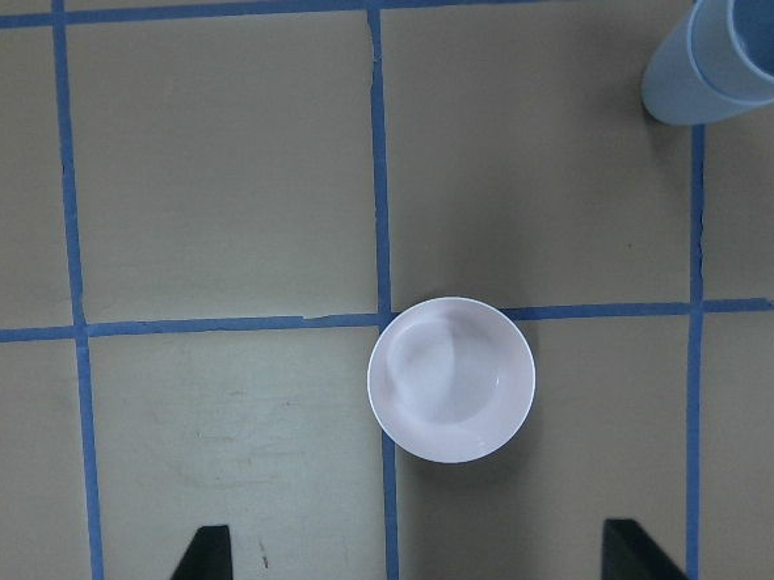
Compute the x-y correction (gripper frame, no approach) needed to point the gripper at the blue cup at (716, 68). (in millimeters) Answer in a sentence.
The alignment correction needed for the blue cup at (716, 68) in the end effector's frame is 188 millimeters to the right and 178 millimeters up.
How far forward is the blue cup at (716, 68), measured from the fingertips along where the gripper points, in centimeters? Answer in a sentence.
For the fingertips to be even with the blue cup at (716, 68), the arm must advance 21.1 centimeters.
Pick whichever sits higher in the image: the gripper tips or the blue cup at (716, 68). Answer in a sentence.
The blue cup at (716, 68) is higher in the image.
